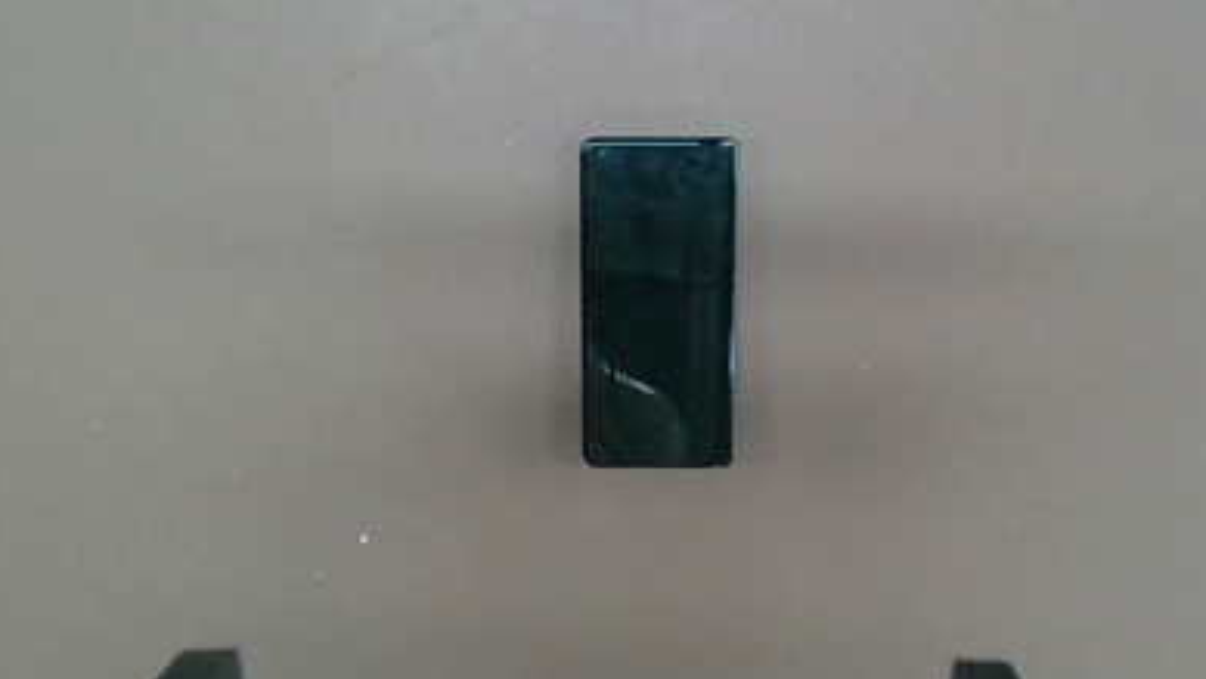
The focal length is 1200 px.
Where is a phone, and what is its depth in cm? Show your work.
Pixel: (655, 190)
Edge pixels: (658, 141), (658, 466)
Apparent size = 466 − 141 = 325 px
True size ≈ 15.4 cm
Distance from the camera = focal length × true size / apparent size = 1200 × 15.4 / 325 = 56.9 cm
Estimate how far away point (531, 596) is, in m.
0.59
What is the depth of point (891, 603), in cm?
59.9
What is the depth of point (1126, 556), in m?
0.60
